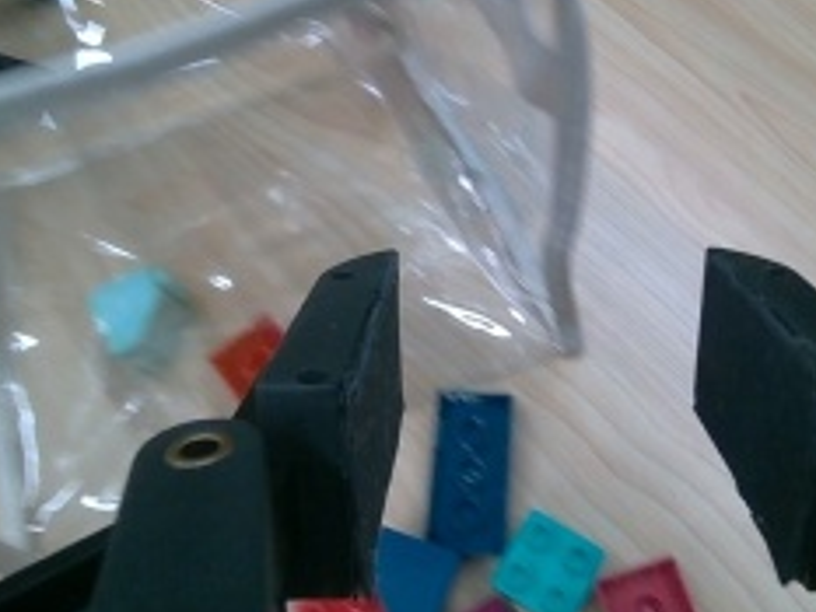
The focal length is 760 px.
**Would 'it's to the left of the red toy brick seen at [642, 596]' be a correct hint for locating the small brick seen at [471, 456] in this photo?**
Yes

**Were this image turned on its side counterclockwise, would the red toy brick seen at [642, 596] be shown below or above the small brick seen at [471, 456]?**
Above

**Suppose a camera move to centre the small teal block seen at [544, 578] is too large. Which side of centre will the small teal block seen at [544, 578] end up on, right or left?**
Left

